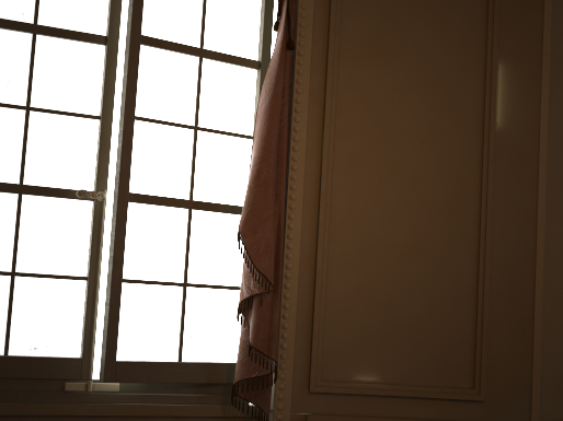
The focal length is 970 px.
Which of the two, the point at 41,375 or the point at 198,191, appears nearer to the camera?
the point at 41,375

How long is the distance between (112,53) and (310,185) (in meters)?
0.94

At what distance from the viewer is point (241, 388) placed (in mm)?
3833

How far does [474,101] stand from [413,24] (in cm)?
40

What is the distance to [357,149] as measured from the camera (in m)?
3.90

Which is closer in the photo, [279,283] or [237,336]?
[279,283]

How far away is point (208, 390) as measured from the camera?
12.8 feet

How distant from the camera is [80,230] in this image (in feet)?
12.3

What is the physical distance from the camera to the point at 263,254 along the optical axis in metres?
3.69

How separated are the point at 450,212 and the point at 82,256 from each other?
1.47 meters

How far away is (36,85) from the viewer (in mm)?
3713

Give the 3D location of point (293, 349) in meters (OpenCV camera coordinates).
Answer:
(0.04, 0.54, 3.78)

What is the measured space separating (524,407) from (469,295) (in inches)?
19.0

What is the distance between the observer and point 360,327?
3839 millimetres

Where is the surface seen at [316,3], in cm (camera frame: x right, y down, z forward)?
(14, -84, 392)

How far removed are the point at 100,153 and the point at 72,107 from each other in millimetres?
207

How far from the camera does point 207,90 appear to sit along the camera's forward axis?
3946mm

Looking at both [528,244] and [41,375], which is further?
[528,244]

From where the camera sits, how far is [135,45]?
3750 mm

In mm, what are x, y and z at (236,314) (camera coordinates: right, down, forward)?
(-186, 425, 3977)

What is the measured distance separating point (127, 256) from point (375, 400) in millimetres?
1118
